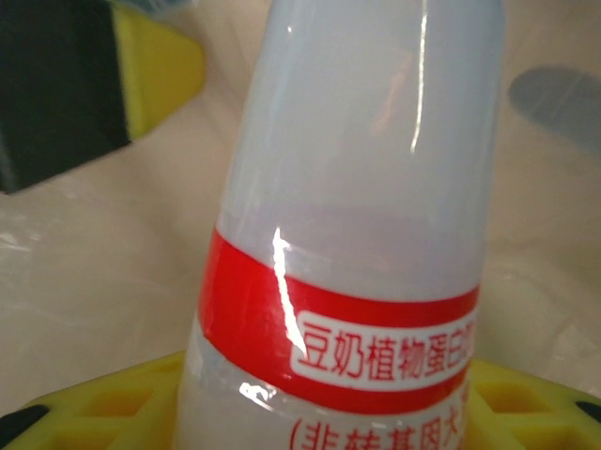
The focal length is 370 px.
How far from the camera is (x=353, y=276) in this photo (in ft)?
0.173

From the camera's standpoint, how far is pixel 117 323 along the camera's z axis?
0.170 meters

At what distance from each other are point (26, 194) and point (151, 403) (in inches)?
4.87

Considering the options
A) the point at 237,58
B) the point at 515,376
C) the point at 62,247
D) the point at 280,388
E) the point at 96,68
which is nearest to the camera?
the point at 280,388

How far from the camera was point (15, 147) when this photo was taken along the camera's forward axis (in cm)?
9.5

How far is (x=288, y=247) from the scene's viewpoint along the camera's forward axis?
0.054 metres

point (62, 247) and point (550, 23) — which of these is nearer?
point (550, 23)

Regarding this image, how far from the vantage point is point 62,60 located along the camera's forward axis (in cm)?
9.0

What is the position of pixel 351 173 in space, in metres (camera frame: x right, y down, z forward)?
(0.008, -0.008, 0.056)

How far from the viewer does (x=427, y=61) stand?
57 millimetres

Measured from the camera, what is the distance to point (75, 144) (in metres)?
0.102

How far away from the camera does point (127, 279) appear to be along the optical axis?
172 mm

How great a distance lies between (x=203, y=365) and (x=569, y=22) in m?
0.128

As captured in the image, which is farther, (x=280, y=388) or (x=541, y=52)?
(x=541, y=52)

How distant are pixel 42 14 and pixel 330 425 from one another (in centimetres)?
10.5

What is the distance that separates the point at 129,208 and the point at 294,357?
0.139 m

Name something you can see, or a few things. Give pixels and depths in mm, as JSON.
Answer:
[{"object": "bottle", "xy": [358, 328], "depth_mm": 51}]

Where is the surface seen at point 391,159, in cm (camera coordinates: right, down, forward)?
(1.4, -1.1, 5.7)
